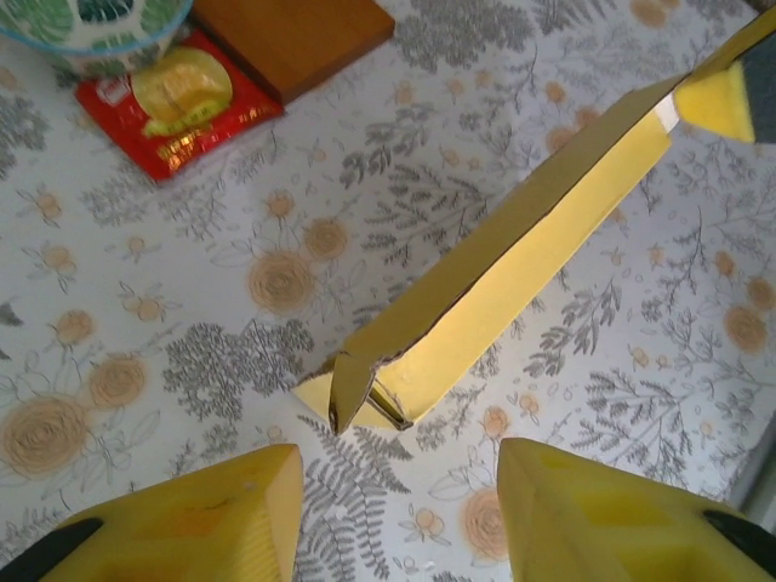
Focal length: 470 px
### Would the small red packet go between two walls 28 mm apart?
no

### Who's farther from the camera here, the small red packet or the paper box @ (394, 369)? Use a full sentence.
Between the small red packet and the paper box @ (394, 369), the one lying at greater depth is the small red packet.

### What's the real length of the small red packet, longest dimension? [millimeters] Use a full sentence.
End to end, the small red packet spans about 93 mm.

